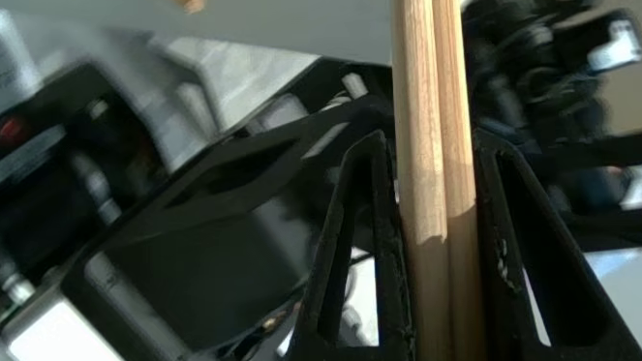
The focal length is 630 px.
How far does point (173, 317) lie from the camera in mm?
515

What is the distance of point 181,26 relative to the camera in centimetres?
38.3

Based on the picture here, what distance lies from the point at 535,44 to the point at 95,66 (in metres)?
0.50

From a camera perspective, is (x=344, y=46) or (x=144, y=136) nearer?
(x=344, y=46)

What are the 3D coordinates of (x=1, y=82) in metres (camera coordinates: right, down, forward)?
(-0.332, -0.101, 0.678)

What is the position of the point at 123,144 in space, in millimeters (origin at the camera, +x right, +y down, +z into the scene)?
(-252, -45, 824)

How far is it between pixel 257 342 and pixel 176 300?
0.07 m

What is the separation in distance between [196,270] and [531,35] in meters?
0.34

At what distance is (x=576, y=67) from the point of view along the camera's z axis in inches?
20.85

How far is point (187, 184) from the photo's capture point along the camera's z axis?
0.53 metres

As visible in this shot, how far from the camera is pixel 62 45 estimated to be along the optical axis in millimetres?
723

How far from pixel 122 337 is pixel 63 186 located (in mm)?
326

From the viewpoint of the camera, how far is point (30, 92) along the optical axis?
705mm

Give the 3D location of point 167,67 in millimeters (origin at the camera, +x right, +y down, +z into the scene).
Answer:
(-202, -148, 848)

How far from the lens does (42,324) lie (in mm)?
473

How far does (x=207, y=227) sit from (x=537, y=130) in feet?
0.94

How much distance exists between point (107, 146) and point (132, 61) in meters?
0.11

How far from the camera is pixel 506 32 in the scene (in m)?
0.55

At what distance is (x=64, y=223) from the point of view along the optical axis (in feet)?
2.60
